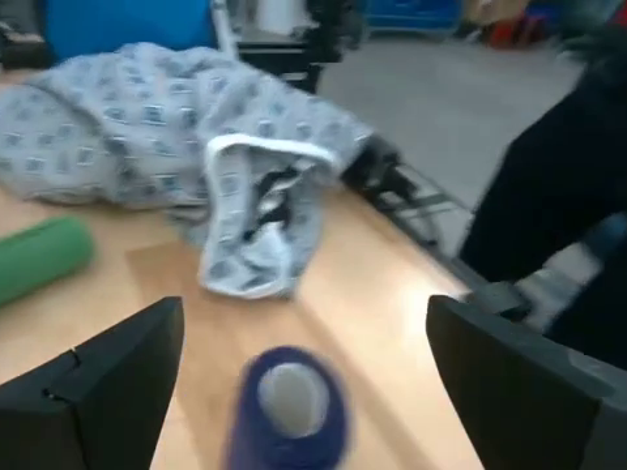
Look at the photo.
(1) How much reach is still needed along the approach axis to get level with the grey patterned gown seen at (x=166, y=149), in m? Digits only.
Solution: 0.222
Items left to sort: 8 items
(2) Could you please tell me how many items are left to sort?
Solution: There are 8 items left to sort.
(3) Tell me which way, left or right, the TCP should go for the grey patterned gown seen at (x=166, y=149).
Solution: left
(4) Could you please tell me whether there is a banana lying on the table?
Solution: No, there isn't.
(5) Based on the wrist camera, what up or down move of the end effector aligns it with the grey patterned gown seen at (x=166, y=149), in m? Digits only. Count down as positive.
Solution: -0.011
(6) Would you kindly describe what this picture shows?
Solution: Between two dark gripper fingers, a wooden-looking table holds a dark blue cylindrical object with a pale round centre, a green cylindrical object and a crumpled pale grey patterned cloth.
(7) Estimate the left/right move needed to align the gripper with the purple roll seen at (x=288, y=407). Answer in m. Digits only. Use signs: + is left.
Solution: 0.006
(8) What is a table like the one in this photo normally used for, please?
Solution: Putting things on or working at.
